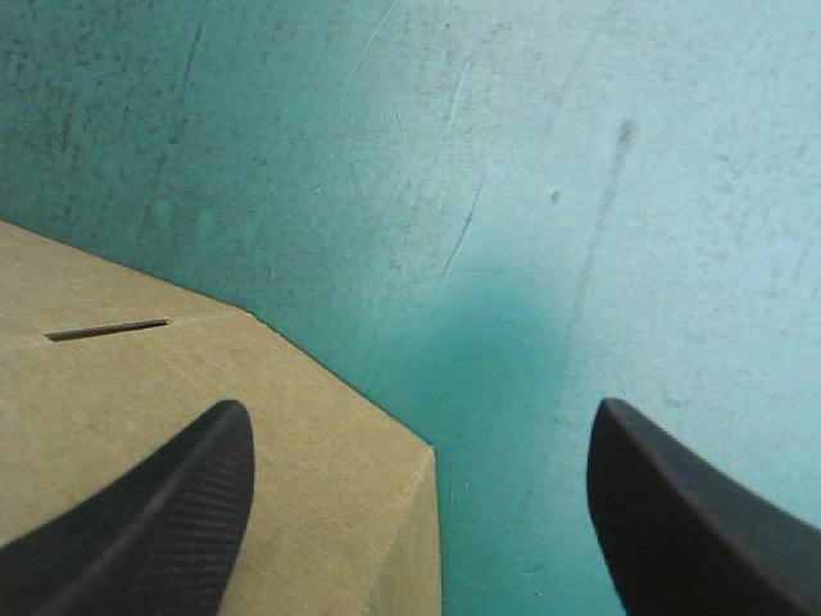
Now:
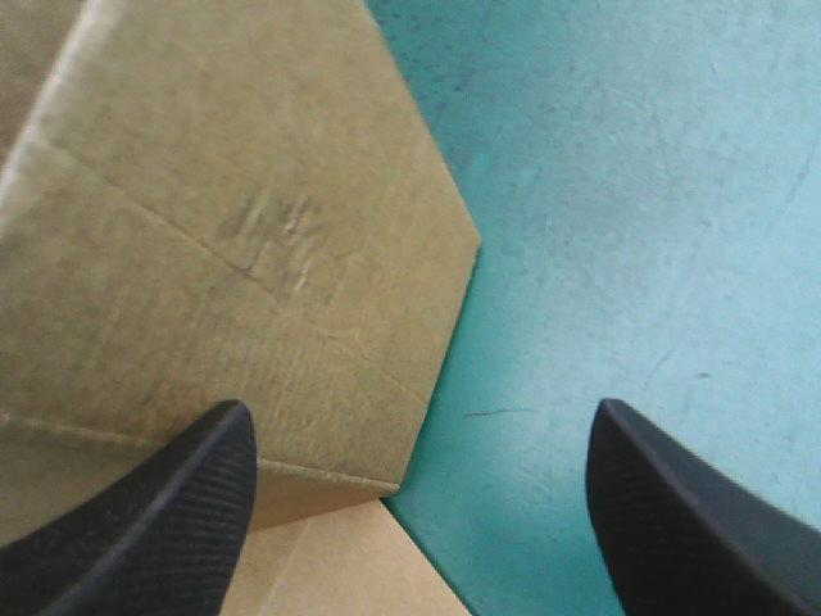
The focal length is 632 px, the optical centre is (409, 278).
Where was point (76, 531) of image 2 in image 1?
on the gripper
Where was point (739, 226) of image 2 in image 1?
[423, 269]
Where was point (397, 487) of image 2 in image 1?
hidden
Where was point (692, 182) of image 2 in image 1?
[385, 231]
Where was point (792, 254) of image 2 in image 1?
[462, 291]
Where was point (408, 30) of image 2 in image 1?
[114, 72]
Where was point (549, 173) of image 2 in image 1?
[269, 228]
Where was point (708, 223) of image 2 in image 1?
[400, 269]
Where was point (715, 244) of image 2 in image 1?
[405, 287]
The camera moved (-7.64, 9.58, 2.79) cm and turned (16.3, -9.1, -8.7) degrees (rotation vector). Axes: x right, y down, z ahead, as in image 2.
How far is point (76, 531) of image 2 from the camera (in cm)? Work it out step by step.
In image 1: it moves with the camera, so can't triangulate
Estimated depth ≈ 7.6 cm
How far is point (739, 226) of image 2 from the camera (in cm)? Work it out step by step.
In image 1: (423, 269)
Lens distortion: small
With the camera's turn undone = (423, 269) rotated by (-16.3, 9.1, 8.7) degrees = (514, 465)
Disparity in y = 465 - 226 = 239 px
Pixels from centre = 465 - 278 = 187 px
Depth = (focal length · move down - pixels from centre · move ahead) / disparity = (632 · 9.58 - 187 · 2.79) / 239 = (6054.56 - 521.73) / 239 = 5532.83 / 239 = 23.1 cm
